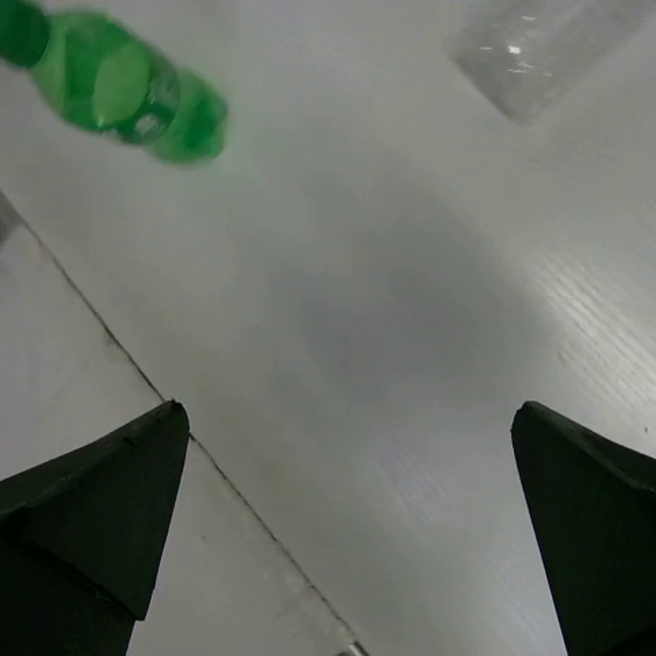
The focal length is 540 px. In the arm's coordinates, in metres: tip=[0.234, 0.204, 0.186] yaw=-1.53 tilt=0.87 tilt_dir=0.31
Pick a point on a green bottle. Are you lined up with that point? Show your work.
Green bottle: pixel (104, 84)
Where the gripper would land if lowered straight down: (449, 360)
Offset right in the image ≈ -0.164 m
Offset up in the image ≈ 0.150 m
Image right, in the arm's axes = (cos(yaw), sin(yaw)) = (cos(-1.53), sin(-1.53)) = (0.041, -0.999)
Image up, in the arm's axes = (-sin(yaw), cos(yaw)) = (0.999, 0.041)
Move = offset right × image right + offset up × image up = -0.164 × (0.041, -0.999) + 0.150 × (0.999, 0.041) = (0.143, 0.170) m
Target = tip + move = (0.234, 0.204) + (0.143, 0.170) = (0.377, 0.374) m
Length of the move = √(0.143² + 0.170²) = 0.222 m
Lined up (within 0.02 m)? 0.222 ≥ 0.02, so no
